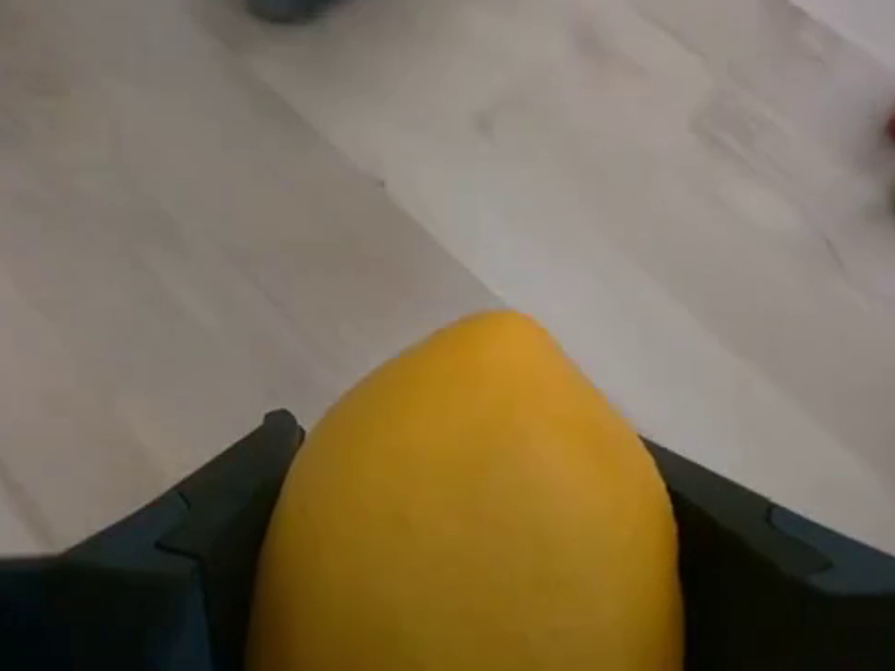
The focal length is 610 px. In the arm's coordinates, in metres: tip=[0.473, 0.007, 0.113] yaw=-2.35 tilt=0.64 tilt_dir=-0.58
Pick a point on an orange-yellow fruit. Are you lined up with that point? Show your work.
Orange-yellow fruit: at (474, 504)
Going straight down, the gripper lands at: (461, 442)
Gap right in the image ≈ 0.003 m
Gap up in the image ≈ -0.011 m
Image right, in the arm's axes = (cos(yaw), sin(yaw)) = (cos(-2.35), sin(-2.35)) = (-0.703, -0.711)
Image up, in the arm's axes = (-sin(yaw), cos(yaw)) = (0.711, -0.703)
Move = gap right * image right + gap up * image up = 0.003 * (-0.703, -0.711) + (-0.011) * (0.711, -0.703) = (-0.010, 0.006) m
New position = tip + move = (0.473, 0.007) + (-0.010, 0.006) = (0.463, 0.013) m
Length of the move = sqrt((-0.010)^2 + 0.006^2) = 0.012 m
Lined up (within 0.02 m)? 0.012 < 0.02, so yes
